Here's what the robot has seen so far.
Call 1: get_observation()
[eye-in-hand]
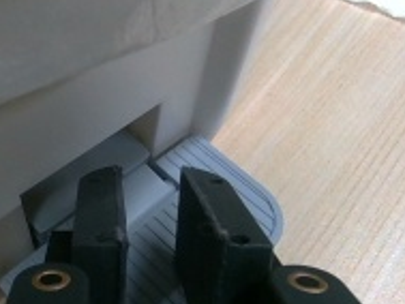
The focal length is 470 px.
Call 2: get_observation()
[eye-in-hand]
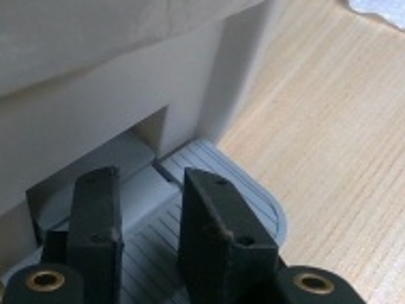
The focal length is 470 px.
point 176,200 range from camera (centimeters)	11.6
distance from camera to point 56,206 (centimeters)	9.8
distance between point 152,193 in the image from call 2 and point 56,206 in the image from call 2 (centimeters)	2.5
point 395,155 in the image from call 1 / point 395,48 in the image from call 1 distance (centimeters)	5.6
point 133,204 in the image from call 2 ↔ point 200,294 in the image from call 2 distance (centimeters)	3.2
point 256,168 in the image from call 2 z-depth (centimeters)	15.1
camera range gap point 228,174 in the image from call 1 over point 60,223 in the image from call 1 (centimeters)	2.1
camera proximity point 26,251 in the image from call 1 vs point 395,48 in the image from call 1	point 26,251 in the image from call 1
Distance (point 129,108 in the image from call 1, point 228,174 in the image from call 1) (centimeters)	3.9
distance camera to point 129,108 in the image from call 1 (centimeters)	8.9
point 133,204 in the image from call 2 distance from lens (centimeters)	11.0
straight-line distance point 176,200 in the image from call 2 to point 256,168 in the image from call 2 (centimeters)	4.2
